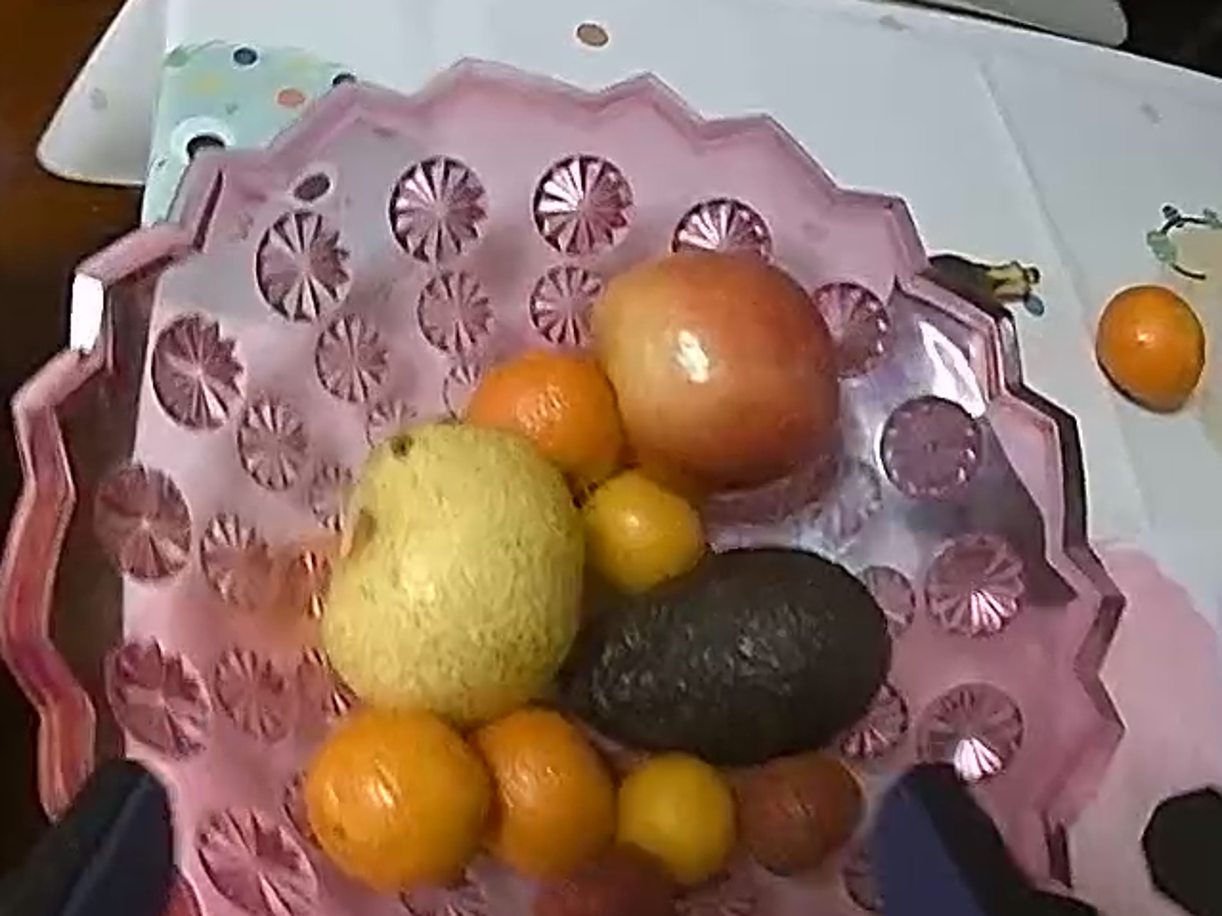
Q: If the dark avocado stays put and the yellow round fruit at (x=454, y=567) is nudged sideways toward it, is the yellow round fruit at (x=454, y=567) nudged right or left?
A: right
Q: If this image were shown on a transparent display and viewed from its front, is the yellow round fruit at (x=454, y=567) to the left or right of the dark avocado?
A: left
Q: If the image is covered over from the top downward, is the dark avocado hidden before the red apple?
A: no
